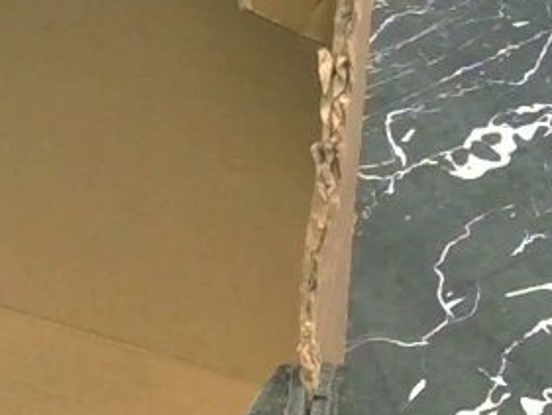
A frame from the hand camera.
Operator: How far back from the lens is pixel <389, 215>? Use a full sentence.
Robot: From where the picture was taken, pixel <389, 215> is about 35.3 cm away.
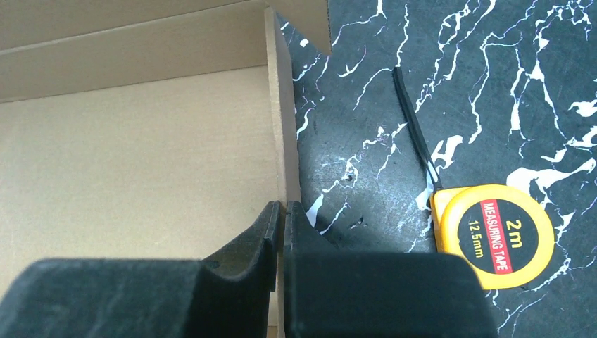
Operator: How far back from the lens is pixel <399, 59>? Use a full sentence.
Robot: From where the picture was taken, pixel <399, 59> is about 20.5 cm away.
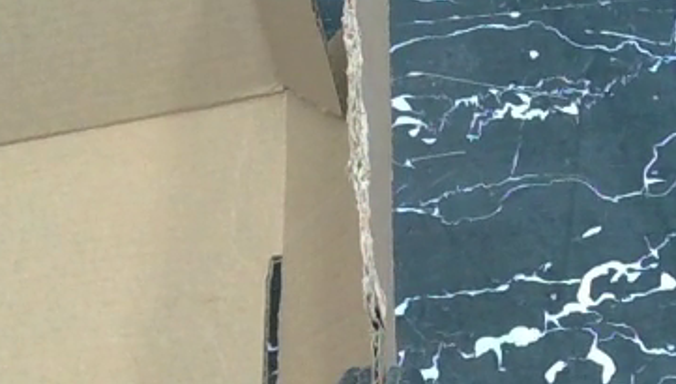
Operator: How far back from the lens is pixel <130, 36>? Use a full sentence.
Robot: From where the picture was taken, pixel <130, 36> is about 31.3 cm away.
